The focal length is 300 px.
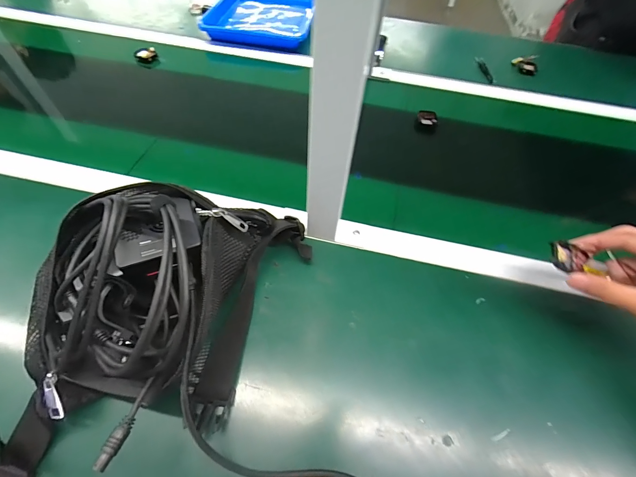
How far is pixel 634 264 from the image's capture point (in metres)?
0.30

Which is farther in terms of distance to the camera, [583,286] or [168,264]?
[583,286]

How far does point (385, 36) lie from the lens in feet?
2.46

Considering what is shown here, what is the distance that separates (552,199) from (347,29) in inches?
46.41

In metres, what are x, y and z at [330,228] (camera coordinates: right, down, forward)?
(0.016, -0.013, 0.379)

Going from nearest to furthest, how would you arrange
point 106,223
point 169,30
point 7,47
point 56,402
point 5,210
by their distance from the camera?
point 106,223 < point 56,402 < point 5,210 < point 169,30 < point 7,47

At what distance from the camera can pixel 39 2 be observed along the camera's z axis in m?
0.82

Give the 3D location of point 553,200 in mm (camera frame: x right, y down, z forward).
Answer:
(828, -135, 1055)

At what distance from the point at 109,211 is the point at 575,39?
1.18 metres

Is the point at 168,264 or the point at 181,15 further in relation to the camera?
the point at 181,15

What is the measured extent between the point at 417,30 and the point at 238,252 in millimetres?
790

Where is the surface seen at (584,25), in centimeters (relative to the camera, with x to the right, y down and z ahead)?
(69.8, -55.9, 78.6)

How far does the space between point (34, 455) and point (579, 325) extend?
22.01 inches

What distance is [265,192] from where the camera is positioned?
0.53 meters

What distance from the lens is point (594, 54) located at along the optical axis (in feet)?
2.75

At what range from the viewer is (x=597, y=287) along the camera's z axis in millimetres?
289

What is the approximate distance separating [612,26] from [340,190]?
971 mm

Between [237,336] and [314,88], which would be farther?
[237,336]

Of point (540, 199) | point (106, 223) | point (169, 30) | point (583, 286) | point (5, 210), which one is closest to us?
point (106, 223)

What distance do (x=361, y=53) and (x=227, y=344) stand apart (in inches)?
11.38

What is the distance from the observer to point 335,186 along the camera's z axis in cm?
31.8

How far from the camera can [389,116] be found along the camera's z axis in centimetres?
59.7

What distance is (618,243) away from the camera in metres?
0.30
